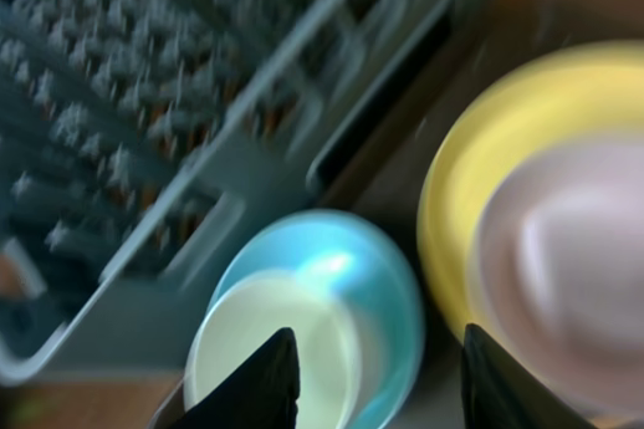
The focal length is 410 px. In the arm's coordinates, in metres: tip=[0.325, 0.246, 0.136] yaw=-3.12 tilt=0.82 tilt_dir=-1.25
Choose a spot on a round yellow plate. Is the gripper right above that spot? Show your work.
Round yellow plate: pixel (630, 85)
Where the gripper would land: (451, 360)
Offset right in the picture: about 0.110 m
Offset up in the picture: about 0.144 m
Picture right, in the arm's axes = (cos(yaw), sin(yaw)) = (cos(-3.12), sin(-3.12)) = (-1.000, -0.022)
Picture up, in the arm's axes = (-sin(yaw), cos(yaw)) = (0.022, -1.000)
Move = offset right * picture right + offset up * picture up = 0.110 * (-1.000, -0.022) + 0.144 * (0.022, -1.000) = (-0.107, -0.146) m
Target = tip + move = (0.325, 0.246) + (-0.107, -0.146) = (0.218, 0.100) m
Length of the move = sqrt((-0.107)^2 + (-0.146)^2) = 0.181 m
Lined up (within 0.02 m)? 0.181 >= 0.02, so no
